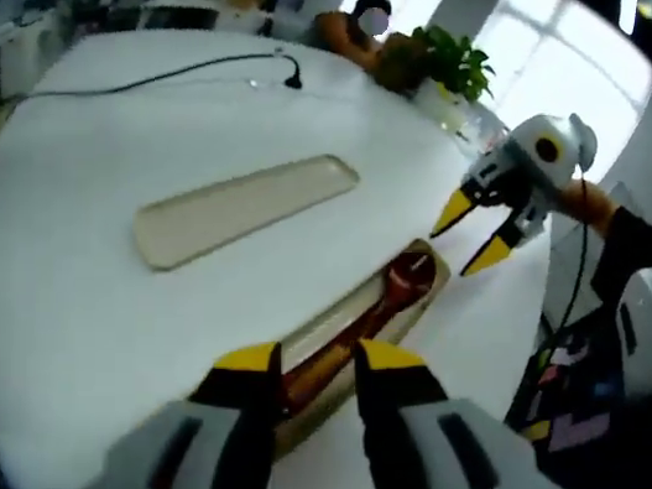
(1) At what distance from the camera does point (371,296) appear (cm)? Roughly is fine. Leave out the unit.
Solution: 19
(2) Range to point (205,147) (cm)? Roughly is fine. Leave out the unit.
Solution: 22
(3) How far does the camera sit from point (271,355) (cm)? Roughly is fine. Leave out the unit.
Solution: 9
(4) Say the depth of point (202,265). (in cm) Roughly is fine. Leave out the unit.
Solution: 15
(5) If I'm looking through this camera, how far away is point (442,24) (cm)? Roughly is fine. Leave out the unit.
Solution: 177
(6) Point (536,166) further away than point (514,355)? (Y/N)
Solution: N.
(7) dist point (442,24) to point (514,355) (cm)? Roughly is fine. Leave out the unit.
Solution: 305
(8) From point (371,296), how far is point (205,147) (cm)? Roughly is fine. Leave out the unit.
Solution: 20
